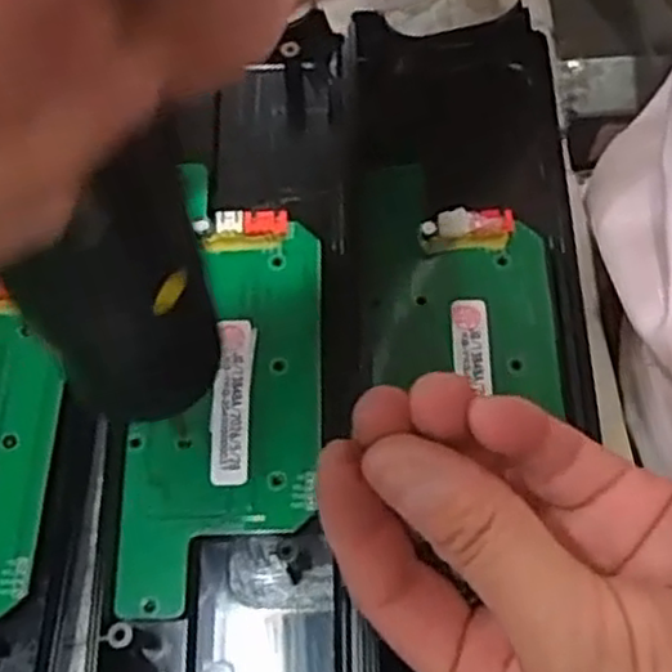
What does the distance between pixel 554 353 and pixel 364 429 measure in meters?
0.10

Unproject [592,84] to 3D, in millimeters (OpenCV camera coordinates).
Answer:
(313, -305, 1074)

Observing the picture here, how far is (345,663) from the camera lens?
0.761ft

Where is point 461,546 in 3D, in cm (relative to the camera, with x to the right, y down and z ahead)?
(2.4, 4.0, 16.6)

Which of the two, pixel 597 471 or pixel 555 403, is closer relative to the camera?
pixel 597 471

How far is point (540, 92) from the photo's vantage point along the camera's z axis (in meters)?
0.30

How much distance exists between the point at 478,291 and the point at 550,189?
48 mm

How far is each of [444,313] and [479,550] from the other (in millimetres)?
111

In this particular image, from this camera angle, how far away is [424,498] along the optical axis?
16.6 cm

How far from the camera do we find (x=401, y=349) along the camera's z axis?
0.856ft

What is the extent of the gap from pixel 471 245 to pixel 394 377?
0.160 ft

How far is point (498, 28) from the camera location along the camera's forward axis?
0.994 ft

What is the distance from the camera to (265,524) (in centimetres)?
24.1

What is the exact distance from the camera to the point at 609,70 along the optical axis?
1.08 meters

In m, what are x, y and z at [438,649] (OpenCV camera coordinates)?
(0.022, 0.068, 0.188)

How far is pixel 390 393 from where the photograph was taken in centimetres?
17.5

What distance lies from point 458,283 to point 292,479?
78mm

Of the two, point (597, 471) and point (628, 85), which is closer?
point (597, 471)

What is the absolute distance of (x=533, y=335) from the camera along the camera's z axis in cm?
26.1

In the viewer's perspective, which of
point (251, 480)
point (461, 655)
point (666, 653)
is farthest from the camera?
point (251, 480)

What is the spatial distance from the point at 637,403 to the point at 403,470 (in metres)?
0.14

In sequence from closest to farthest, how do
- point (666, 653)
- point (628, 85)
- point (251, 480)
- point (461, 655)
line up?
point (666, 653), point (461, 655), point (251, 480), point (628, 85)

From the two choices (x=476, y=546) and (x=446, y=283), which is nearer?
(x=476, y=546)
